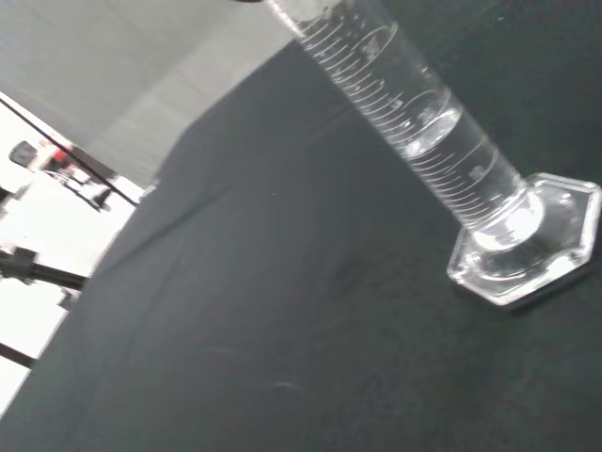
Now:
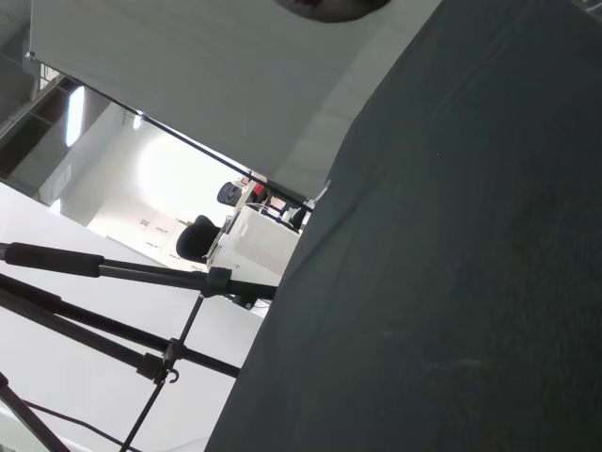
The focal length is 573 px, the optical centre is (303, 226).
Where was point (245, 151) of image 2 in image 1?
[59, 116]
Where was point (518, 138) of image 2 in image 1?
[343, 206]
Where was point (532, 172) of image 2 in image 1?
[350, 238]
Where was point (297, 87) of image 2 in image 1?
[130, 65]
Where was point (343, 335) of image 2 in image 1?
[166, 341]
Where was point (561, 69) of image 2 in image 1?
[382, 159]
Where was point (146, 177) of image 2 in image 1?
out of view
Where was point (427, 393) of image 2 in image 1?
[244, 404]
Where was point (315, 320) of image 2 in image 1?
[134, 321]
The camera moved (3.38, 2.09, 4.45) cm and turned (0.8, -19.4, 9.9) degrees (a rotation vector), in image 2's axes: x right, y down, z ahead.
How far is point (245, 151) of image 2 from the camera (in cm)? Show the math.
Match in image 1: (59, 116)
Lens distortion: small
Corrected for the turn = (59, 116) rotated by (-0.8, 19.4, -9.9) degrees = (253, 157)
Shift in x = 253 - 245 = 8 px, too small to triangulate
Depth ≈ 232.4 cm
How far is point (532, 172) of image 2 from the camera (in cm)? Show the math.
Match in image 1: (350, 238)
Lens distortion: small
Corrected for the turn = (350, 238) rotated by (-0.8, 19.4, -9.9) degrees = (560, 221)
Shift in y = 221 - 172 = 49 px
Pixels from centre = 221 - 226 = -5 px
Depth = (focal length · move down - pixels from centre · move ahead) / shift = (573 · 2.09 - (-5) · 4.45) / 49 = (1197.57 - (-22.25)) / 49 = 1219.82 / 49 = 24.9 cm
